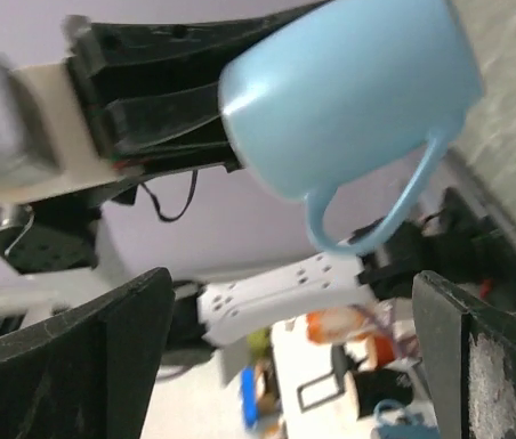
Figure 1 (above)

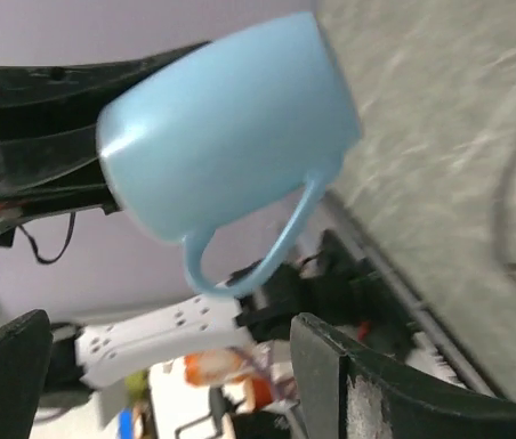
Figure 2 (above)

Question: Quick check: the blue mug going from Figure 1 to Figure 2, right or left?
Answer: Left

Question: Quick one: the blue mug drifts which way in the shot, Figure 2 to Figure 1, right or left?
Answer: Right

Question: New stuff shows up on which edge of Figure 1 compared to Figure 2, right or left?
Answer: Left

